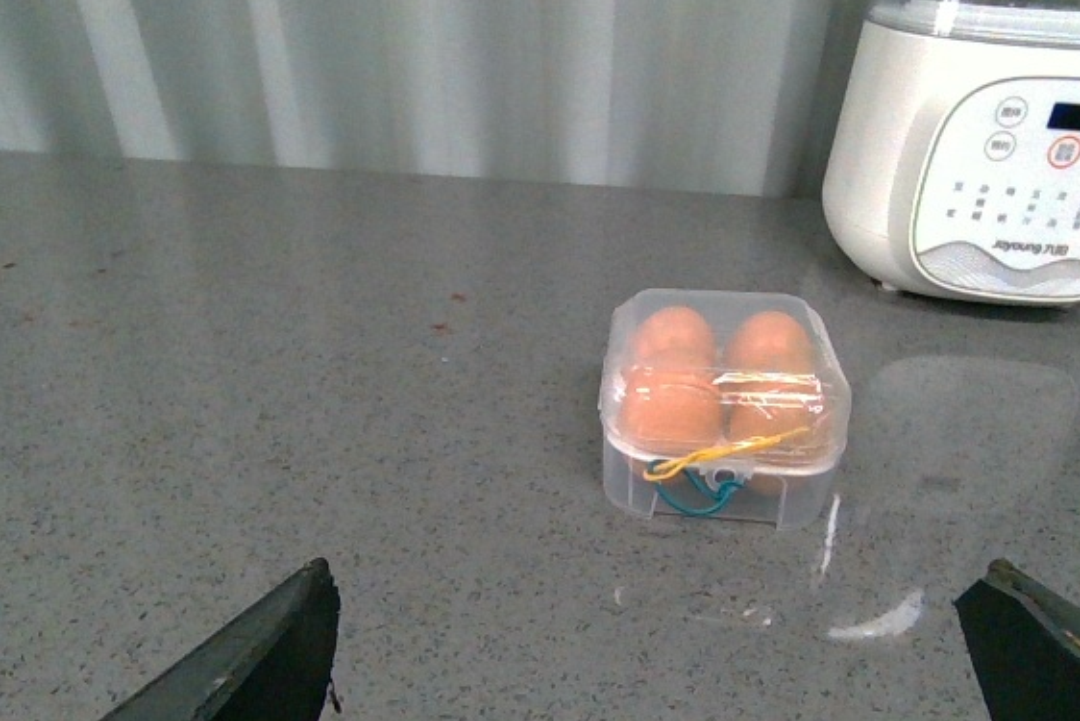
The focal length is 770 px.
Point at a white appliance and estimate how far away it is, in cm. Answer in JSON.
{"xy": [1011, 160], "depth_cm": 45.4}
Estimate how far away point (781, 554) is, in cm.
30.8
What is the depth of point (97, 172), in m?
0.727
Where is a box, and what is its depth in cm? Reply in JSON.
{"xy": [725, 395], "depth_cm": 30.2}
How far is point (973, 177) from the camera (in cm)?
46.2
